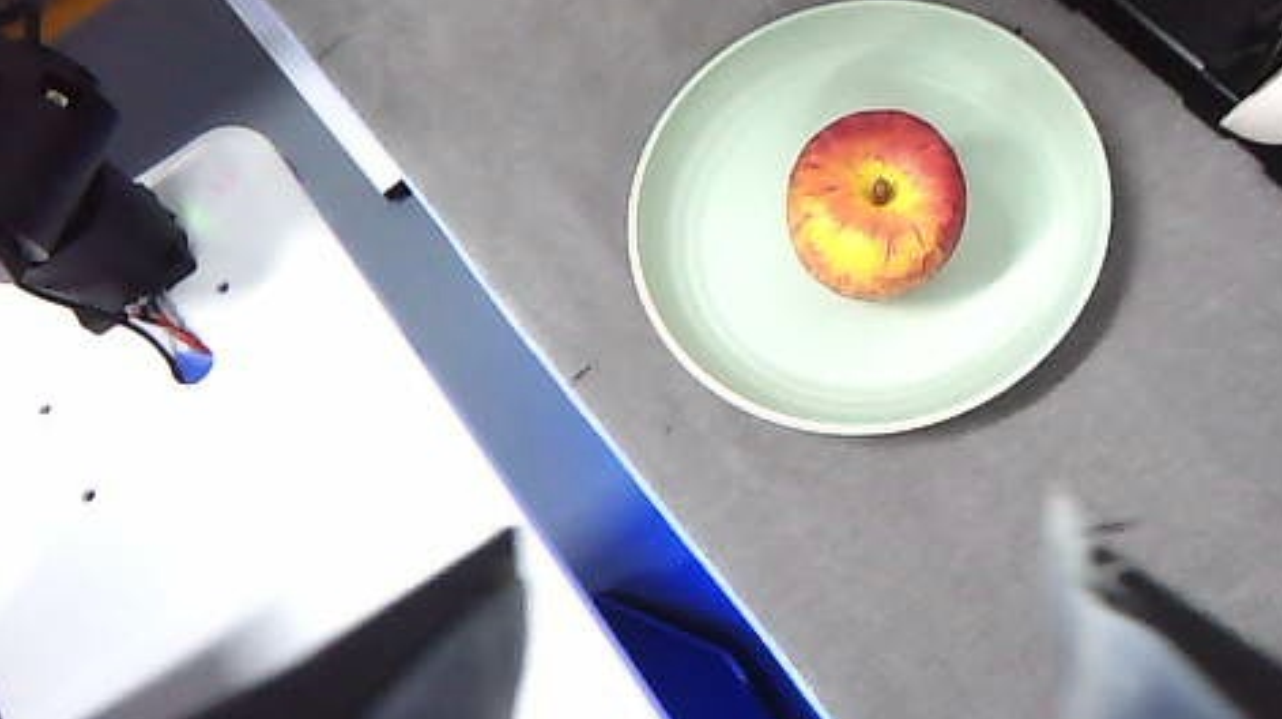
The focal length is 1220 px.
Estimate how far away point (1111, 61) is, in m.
0.544
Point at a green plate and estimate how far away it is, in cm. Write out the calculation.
Location: (815, 360)
Endpoints: (630, 217), (1109, 217)
Size in pixels = 1109 - 630 = 479 px
Actual size ≈ 19.8 cm
Depth = focal length × actual size / size in pixels = 1220 × 19.8 / 479 = 50.4 cm
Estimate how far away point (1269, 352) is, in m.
0.486
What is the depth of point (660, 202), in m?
0.526
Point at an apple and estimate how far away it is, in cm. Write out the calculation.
Location: (875, 183)
Endpoints: (877, 110), (877, 298)
Size in pixels = 298 - 110 = 188 px
Actual size ≈ 7.3 cm
Depth = focal length × actual size / size in pixels = 1220 × 7.3 / 188 = 47.4 cm
